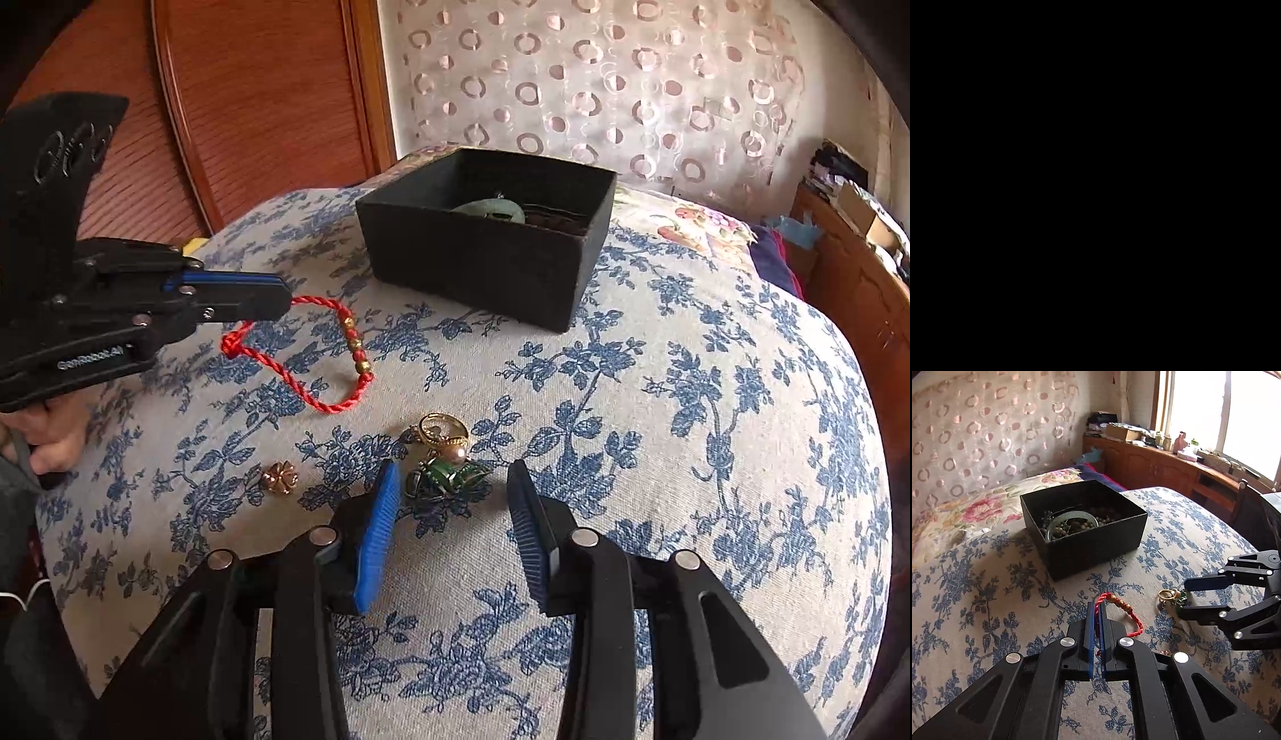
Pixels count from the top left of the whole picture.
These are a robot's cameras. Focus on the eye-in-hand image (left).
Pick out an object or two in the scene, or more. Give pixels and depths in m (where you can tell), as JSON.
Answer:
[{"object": "gold flower charm", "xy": [280, 478], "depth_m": 0.129}, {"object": "gold ring", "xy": [441, 428]}, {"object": "green brooch", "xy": [449, 478], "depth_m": 0.123}, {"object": "red cord bracelet", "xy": [319, 364]}]

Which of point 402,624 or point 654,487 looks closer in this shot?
point 402,624

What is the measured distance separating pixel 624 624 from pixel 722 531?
9.7cm

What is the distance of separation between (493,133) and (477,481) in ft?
7.094

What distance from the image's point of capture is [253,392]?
0.167 metres

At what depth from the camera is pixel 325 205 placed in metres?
0.324

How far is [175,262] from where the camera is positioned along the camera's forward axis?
0.119 metres

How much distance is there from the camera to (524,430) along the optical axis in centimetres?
14.2

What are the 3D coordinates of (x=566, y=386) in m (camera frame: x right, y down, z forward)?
(0.052, 0.001, 0.154)

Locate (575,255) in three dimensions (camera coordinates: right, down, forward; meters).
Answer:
(0.052, -0.055, 0.136)

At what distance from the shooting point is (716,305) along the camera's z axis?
7.26 inches

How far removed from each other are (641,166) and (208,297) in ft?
6.836

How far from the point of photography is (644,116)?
120.4 cm

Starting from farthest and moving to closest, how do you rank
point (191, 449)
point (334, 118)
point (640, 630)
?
point (334, 118) > point (191, 449) > point (640, 630)

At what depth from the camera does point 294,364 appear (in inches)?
6.94

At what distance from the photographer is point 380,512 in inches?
3.58

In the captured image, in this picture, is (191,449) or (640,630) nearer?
(640,630)

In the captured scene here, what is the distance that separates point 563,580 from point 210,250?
0.426 meters
